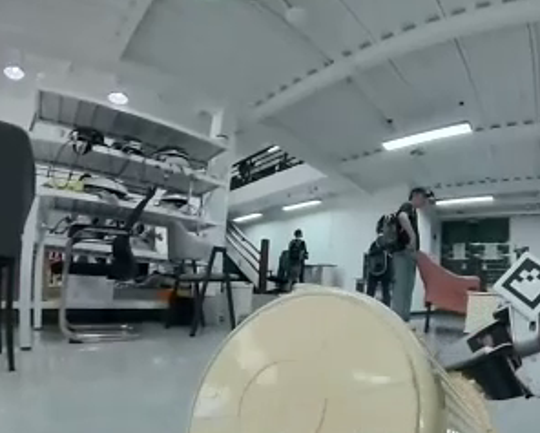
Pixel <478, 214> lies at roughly 5.2 meters from the camera.
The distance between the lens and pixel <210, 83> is 3.7 meters.
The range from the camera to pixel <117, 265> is 1.7 meters.
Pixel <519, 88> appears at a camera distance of 2.6 meters.
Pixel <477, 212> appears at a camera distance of 5.2 meters.
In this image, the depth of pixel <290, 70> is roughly 3.4 meters.
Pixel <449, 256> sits 5.3 meters from the camera.
